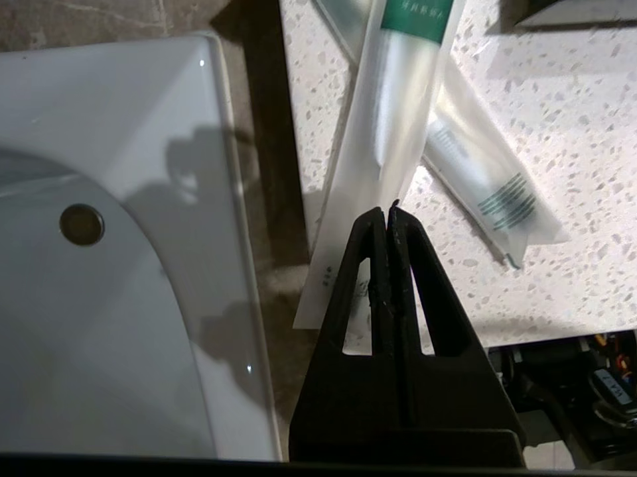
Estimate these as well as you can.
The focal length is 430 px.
(1) Distance, pixel (330, 238) to the white fixture located at (57, 265)?
1) 65.6 inches 2) 35.6 inches
Solution: 2) 35.6 inches
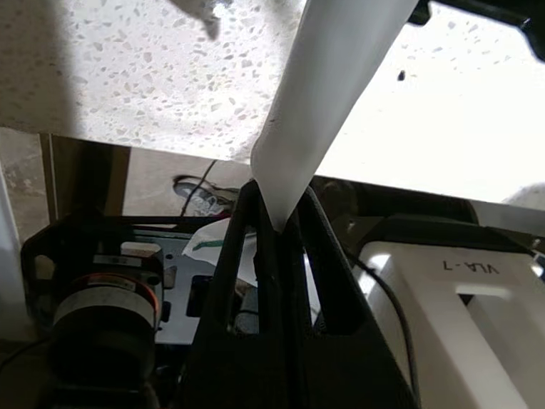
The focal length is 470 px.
(2) Distance, pixel (508, 276) to the long sachet located at (342, 66)?
1) 8.1 inches 2) 17.1 inches
Solution: 2) 17.1 inches
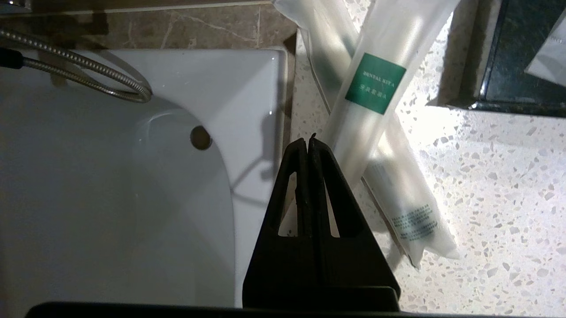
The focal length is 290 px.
(3) Distance, pixel (546, 168) to pixel (160, 219)?
1) 77.1 inches 2) 42.6 inches
Solution: 2) 42.6 inches
